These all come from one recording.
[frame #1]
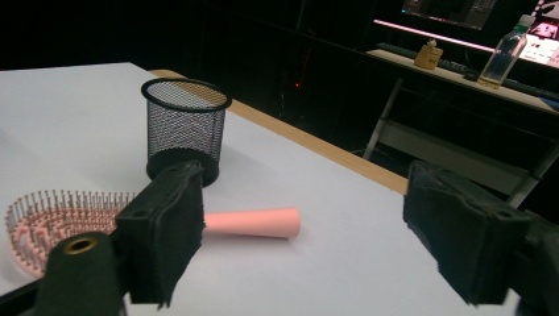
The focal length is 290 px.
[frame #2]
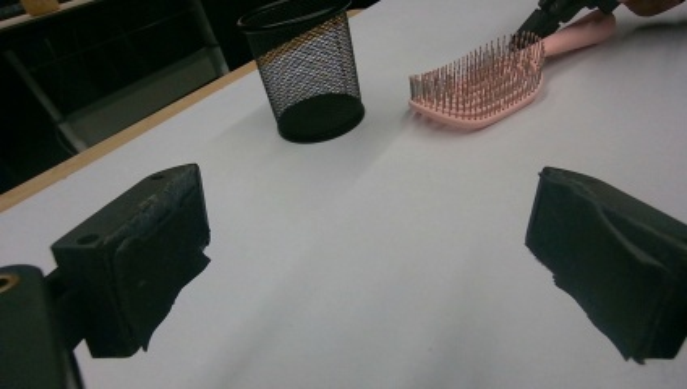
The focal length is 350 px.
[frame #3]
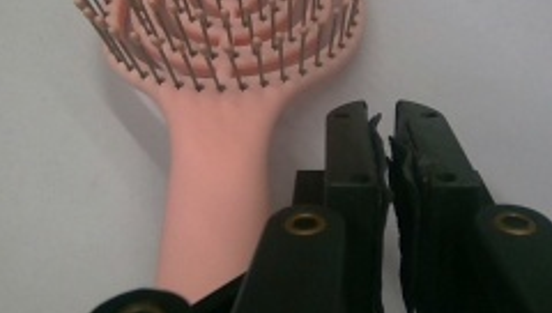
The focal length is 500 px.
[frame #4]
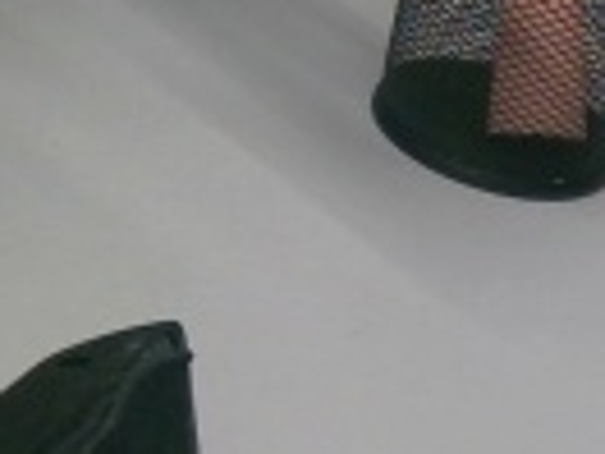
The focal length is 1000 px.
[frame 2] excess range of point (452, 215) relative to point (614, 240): 143 mm
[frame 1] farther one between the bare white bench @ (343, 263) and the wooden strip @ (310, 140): The wooden strip
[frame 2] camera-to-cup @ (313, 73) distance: 269 mm
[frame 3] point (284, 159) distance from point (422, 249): 59 mm
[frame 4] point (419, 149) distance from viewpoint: 305 mm
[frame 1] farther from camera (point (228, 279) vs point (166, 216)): Point (228, 279)
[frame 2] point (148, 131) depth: 401 mm
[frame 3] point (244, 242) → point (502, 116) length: 84 mm
